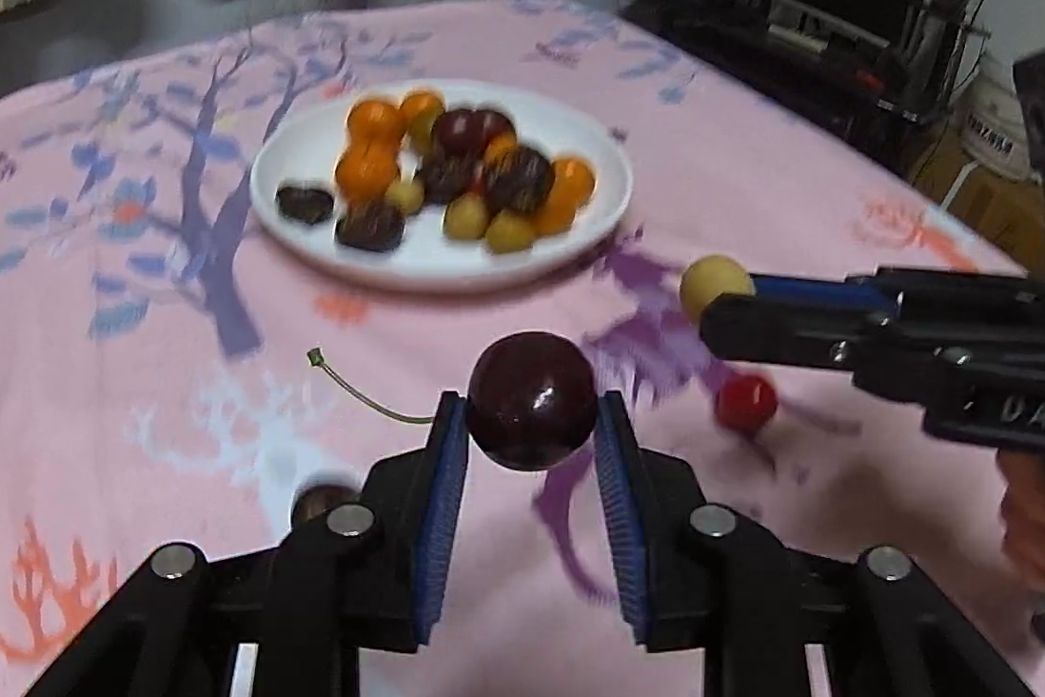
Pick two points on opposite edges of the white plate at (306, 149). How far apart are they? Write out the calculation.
True size ≈ 25.0 cm
Edges: (250, 178), (631, 193)
Size in the image = √((631 - 250)² + (193 - 178)²) = 381 px
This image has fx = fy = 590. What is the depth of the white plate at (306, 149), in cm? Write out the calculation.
Depth = focal length · true size / size in the image = 590 · 25.0 / 381 = 38.7 cm
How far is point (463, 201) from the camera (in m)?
0.34
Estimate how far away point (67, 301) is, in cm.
27.5
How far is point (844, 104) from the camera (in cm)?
102.2
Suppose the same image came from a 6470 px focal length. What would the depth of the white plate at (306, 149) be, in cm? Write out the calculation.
Depth = focal length · true size / size in the image = 6470 · 25.0 / 381 = 424.5 cm
